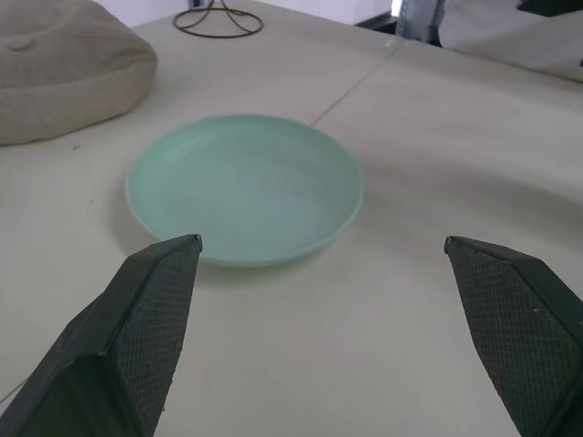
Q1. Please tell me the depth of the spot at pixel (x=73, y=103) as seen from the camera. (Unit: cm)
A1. roughly 39.2 cm

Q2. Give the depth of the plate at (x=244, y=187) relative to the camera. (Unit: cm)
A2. roughly 34.8 cm

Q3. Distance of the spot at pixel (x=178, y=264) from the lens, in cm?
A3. roughly 8.7 cm

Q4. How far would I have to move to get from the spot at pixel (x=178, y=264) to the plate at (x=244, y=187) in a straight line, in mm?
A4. roughly 265 mm

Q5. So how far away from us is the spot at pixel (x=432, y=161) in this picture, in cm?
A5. roughly 40.3 cm

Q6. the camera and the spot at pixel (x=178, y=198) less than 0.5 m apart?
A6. yes

